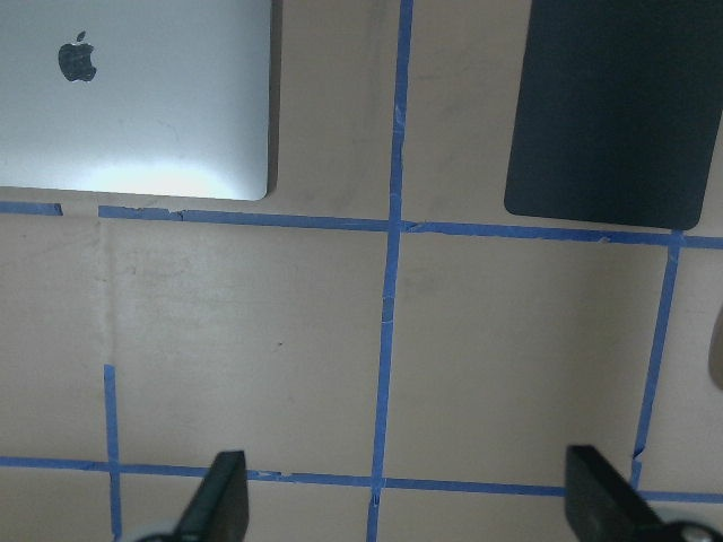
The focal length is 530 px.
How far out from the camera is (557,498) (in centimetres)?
48.7

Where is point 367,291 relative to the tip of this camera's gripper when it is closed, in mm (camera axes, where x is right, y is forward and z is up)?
(-8, 291, 40)

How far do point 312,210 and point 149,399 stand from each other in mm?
226

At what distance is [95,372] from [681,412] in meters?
0.53

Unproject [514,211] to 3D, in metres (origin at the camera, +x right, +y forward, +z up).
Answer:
(0.125, 0.435, 0.049)

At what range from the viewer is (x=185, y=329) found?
459 mm

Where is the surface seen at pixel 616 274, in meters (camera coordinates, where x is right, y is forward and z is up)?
(0.214, 0.446, -0.003)

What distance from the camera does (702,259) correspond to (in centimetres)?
44.3

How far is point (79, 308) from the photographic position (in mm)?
456

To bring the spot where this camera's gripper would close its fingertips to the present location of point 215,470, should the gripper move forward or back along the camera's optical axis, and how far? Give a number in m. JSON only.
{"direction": "back", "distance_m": 0.028}

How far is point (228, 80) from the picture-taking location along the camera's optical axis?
413 millimetres

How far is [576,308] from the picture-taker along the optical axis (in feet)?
1.48

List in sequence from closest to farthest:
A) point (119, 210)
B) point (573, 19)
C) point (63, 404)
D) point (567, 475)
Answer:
1. point (567, 475)
2. point (573, 19)
3. point (119, 210)
4. point (63, 404)

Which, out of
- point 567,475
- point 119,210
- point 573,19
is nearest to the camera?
point 567,475

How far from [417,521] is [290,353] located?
7.91 inches

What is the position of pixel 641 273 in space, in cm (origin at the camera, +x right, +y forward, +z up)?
(23.5, 44.6, -0.2)

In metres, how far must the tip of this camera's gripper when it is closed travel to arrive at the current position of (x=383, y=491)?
0.36

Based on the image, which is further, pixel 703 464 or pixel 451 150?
pixel 703 464

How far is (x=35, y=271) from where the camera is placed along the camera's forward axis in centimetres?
45.0

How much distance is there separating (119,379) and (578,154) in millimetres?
439

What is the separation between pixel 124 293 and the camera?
0.45m

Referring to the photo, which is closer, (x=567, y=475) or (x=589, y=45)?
(x=567, y=475)

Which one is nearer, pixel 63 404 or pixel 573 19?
pixel 573 19

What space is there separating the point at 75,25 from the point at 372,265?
0.30m

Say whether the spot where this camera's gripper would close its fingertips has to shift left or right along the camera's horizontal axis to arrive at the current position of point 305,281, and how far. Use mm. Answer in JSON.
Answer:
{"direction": "left", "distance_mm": 62}

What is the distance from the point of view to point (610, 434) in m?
0.47

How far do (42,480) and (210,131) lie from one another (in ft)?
1.19
